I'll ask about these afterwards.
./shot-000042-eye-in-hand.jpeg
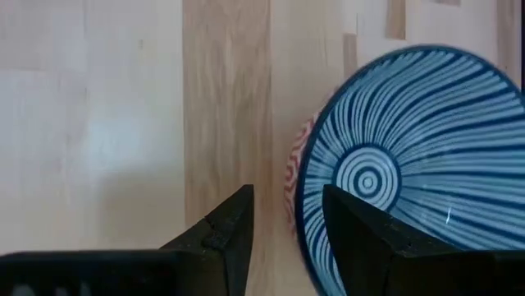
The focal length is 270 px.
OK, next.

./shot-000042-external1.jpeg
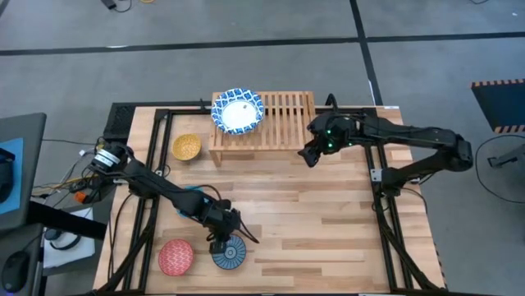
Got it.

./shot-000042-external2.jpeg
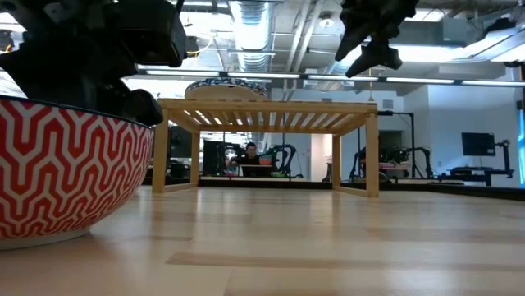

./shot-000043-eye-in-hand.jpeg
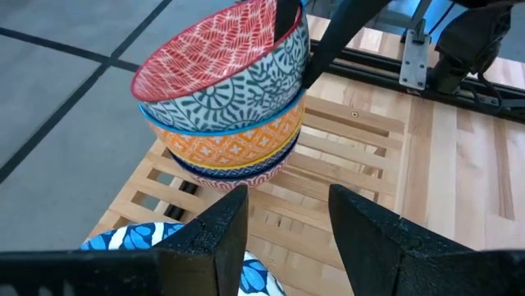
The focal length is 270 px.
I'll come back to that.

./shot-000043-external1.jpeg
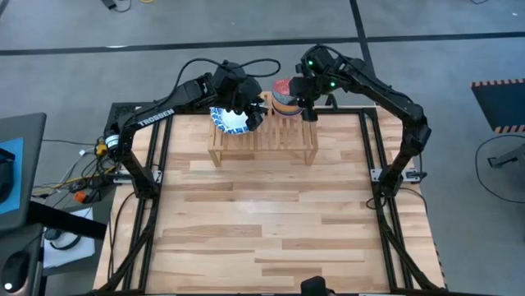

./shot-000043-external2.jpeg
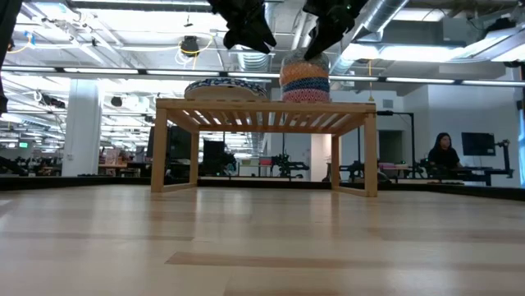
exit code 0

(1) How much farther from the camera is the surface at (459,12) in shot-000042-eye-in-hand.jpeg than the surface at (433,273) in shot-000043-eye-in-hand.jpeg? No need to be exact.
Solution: 0.13 meters
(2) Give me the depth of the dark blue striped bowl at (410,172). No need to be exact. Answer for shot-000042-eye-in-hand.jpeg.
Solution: 0.15 meters
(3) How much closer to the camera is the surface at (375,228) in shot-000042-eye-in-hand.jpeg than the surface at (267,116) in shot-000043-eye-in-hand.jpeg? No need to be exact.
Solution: 0.08 meters
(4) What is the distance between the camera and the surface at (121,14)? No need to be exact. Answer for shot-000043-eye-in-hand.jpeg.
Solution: 2.12 meters
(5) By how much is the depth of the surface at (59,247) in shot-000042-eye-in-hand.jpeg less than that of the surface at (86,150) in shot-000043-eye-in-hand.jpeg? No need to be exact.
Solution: 1.32 meters
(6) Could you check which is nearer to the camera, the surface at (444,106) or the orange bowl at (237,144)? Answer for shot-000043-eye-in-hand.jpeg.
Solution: the orange bowl at (237,144)
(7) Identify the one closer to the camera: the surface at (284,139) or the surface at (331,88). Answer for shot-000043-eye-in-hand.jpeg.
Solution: the surface at (284,139)
